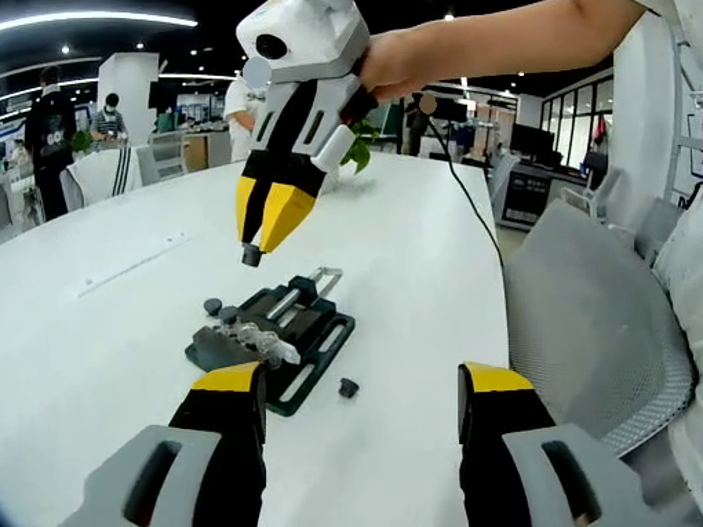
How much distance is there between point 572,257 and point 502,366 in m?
0.181

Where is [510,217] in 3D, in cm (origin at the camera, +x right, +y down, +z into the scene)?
(171.3, -47.4, 278.3)

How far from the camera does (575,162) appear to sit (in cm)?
390.8

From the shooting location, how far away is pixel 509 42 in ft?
0.527

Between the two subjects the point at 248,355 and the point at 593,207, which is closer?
the point at 248,355

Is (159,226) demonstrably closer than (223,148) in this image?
Yes

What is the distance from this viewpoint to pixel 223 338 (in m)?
0.242

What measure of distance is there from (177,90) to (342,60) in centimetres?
448.0

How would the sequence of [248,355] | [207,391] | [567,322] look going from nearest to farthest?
[207,391], [248,355], [567,322]

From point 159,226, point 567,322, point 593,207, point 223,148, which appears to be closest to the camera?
point 567,322

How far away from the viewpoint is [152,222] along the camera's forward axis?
59.4 cm

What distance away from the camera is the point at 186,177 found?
1.045 m

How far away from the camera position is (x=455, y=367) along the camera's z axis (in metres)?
0.286

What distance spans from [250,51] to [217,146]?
500.3 cm

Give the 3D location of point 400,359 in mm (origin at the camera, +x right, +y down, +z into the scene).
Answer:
(52, 103, 297)

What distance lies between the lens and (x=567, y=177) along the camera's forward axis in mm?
2318

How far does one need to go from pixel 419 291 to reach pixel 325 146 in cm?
29.4

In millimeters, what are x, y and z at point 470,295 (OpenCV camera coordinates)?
(179, 51, 412)

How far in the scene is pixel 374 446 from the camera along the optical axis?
8.06 inches

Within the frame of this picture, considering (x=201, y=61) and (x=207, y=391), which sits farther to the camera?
(x=201, y=61)

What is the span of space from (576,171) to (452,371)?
11.275 feet

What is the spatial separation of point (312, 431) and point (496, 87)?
722.8 centimetres

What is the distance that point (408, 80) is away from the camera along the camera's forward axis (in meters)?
0.200
